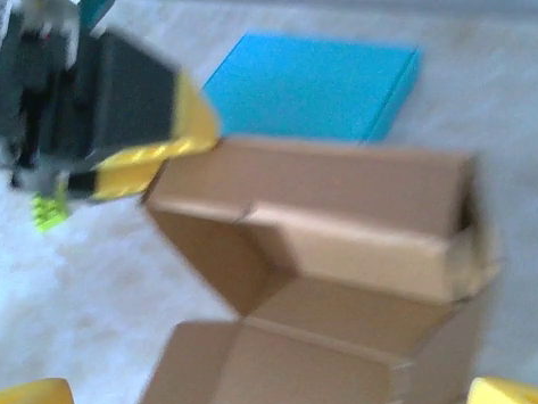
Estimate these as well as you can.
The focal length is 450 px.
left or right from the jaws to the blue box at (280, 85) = right
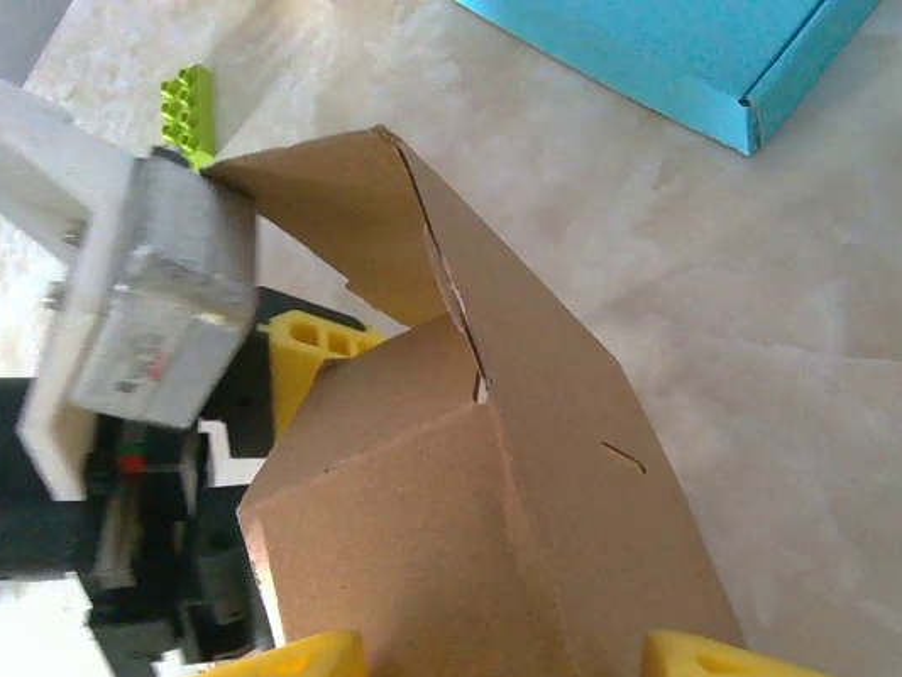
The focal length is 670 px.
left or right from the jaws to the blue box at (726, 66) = right
